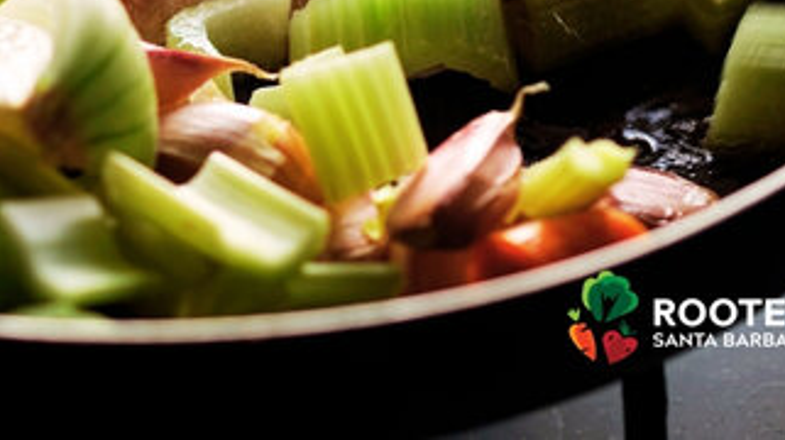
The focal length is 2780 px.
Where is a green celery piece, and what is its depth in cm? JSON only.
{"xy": [416, 23], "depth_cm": 48.7}
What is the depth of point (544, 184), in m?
0.433
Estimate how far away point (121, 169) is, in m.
0.421
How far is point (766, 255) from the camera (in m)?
0.416
